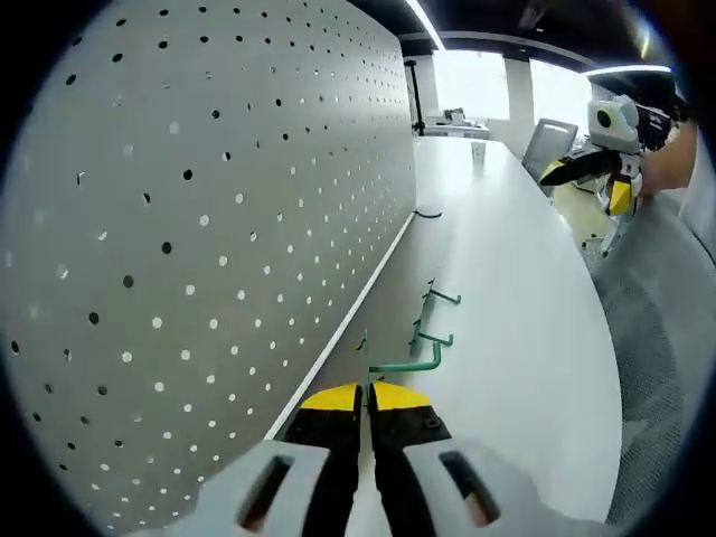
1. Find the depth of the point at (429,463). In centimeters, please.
Its depth is about 5 cm.
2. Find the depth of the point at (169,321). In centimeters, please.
Its depth is about 9 cm.
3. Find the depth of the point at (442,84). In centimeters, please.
Its depth is about 357 cm.
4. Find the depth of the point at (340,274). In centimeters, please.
Its depth is about 24 cm.
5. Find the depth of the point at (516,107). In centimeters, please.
Its depth is about 337 cm.
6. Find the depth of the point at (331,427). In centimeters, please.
Its depth is about 7 cm.
